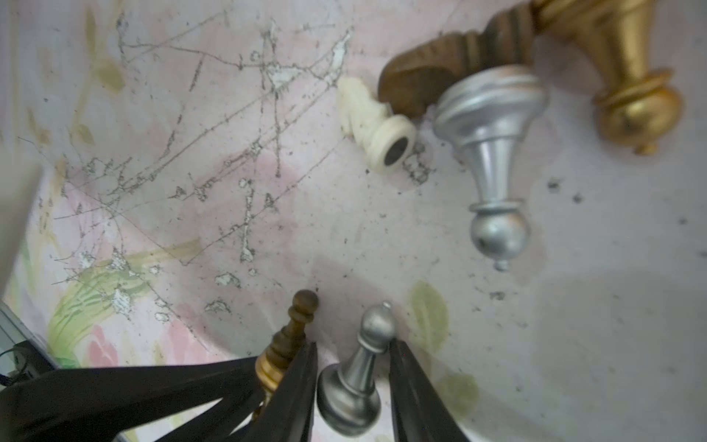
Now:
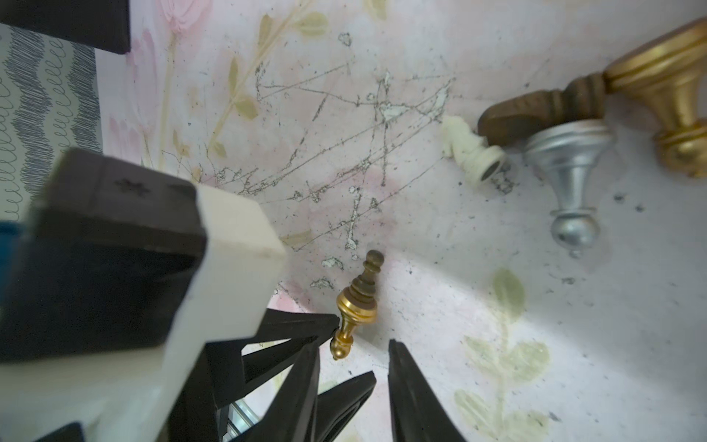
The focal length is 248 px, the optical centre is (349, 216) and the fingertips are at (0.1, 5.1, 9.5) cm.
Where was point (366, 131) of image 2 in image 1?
[253, 103]
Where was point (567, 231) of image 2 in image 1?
[489, 234]
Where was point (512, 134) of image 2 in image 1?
[421, 98]
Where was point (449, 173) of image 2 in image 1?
[354, 158]
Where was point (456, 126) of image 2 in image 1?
[354, 91]
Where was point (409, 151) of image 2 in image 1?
[305, 129]
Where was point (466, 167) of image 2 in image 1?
[365, 146]
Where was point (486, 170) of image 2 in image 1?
[389, 149]
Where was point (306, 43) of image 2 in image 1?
out of view
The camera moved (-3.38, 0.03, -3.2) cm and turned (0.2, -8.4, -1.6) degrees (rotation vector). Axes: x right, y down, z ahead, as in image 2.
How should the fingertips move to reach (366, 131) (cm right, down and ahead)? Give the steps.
Same point in image 1: (253, 103)
Lens distortion: small
Without the rotation = (253, 103) rotated by (-0.2, 8.4, 1.6) degrees = (296, 107)
Parallax in x = 296 - 366 = -70 px
Pixels from centre = 296 - 349 = -53 px
Depth = (focal length * move right - pixels from centre * move ahead) / parallax = (248 * (-3.38) - (-53) * (-3.2)) / (-70) = (-838.24 - 169.6) / (-70) = -1007.84 / (-70) = 14.4 cm
Right of the camera ≈ 1.0 cm
Down from the camera ≈ -4.6 cm
From the fingertips = (right, down, depth) - fingertips = (1.0, -4.6, 14.4) - (0.1, 5.1, 9.5) = (0.9, -9.7, 4.9) cm
If I closed now, would that point be between the fingertips? no
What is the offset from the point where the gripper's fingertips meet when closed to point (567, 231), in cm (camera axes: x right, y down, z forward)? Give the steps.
Same point in image 1: (489, 234)
Lens distortion: small
Without the rotation = (489, 234) rotated by (-0.2, 8.4, 1.6) degrees = (541, 242)
Parallax in x = 541 - 567 = -26 px
Pixels from centre = 541 - 349 = 192 px
Depth = (focal length * move right - pixels from centre * move ahead) / parallax = (248 * (-3.38) - 192 * (-3.2)) / (-26) = (-838.24 - (-614.4)) / (-26) = -223.84 / (-26) = 8.6 cm
Right of the camera = (x - centre x) * depth / focal length = (567 - 349) * 8.6 / 248 = 7.6 cm
Down from the camera = (y - centre y) * depth / focal length = (231 - 216) * 8.6 / 248 = 0.5 cm
From the fingertips = (right, down, depth) - fingertips = (7.6, 0.5, 8.6) - (0.1, 5.1, 9.5) = (7.5, -4.6, -0.9) cm
If I closed now, would that point be between the fingertips? no
